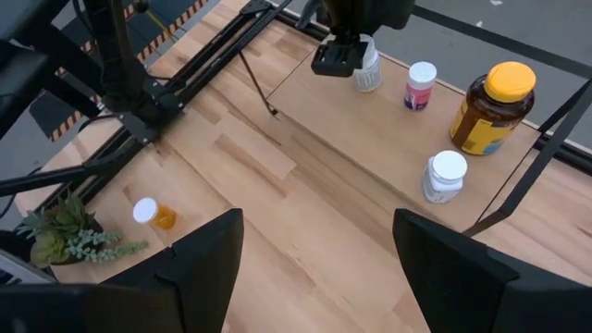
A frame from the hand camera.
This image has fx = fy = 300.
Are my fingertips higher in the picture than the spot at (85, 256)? Yes
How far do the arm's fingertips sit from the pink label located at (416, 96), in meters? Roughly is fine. About 0.42 meters
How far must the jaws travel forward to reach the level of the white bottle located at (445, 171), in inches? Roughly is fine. About 10 inches
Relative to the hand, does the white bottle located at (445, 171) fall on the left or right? Right
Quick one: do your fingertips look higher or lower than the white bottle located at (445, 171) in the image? Lower
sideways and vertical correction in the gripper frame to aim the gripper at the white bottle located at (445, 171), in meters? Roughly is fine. Right by 0.17 meters / down by 0.08 meters
